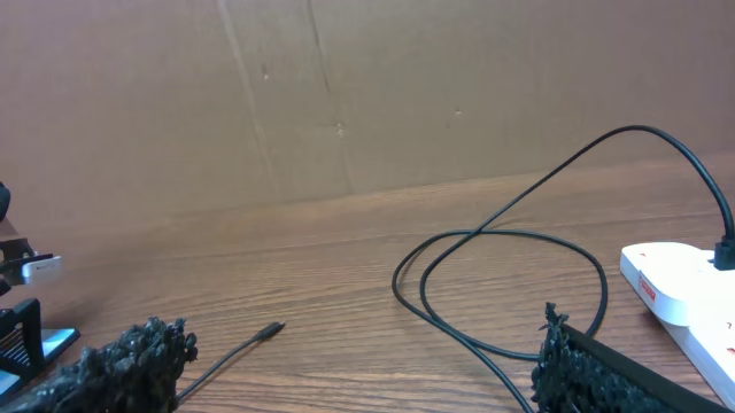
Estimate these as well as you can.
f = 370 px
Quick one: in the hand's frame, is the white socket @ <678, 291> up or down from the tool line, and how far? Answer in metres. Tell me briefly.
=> Move the gripper 0.095 metres down.
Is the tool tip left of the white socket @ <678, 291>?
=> yes
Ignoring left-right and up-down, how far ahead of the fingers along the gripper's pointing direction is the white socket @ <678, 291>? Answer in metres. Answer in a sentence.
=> In the pointing direction, the distance still to close between the jaws and the white socket @ <678, 291> is 0.144 metres.
